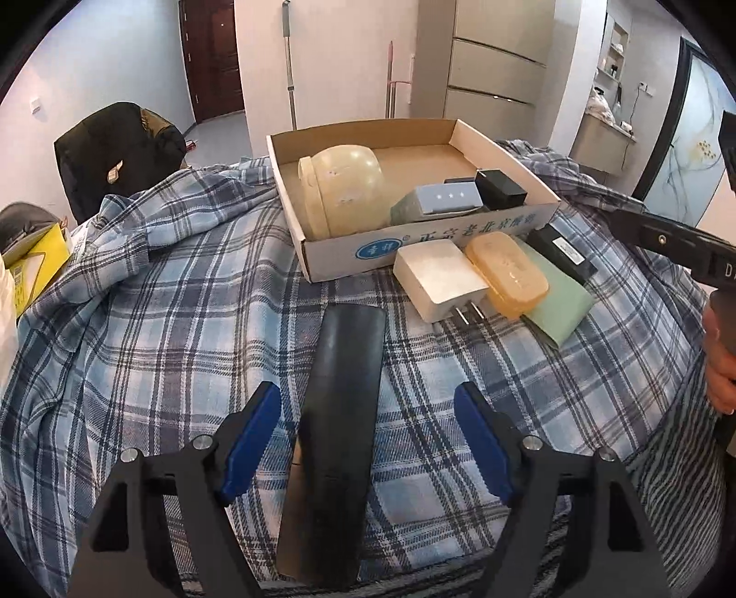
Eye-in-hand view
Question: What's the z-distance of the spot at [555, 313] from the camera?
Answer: 167 millimetres

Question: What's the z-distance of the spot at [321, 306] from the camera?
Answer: 177 millimetres

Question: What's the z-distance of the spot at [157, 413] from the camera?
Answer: 127 millimetres

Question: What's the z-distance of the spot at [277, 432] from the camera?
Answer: 126 millimetres

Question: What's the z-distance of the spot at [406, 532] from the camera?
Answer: 100 millimetres

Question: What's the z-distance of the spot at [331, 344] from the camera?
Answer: 146 millimetres

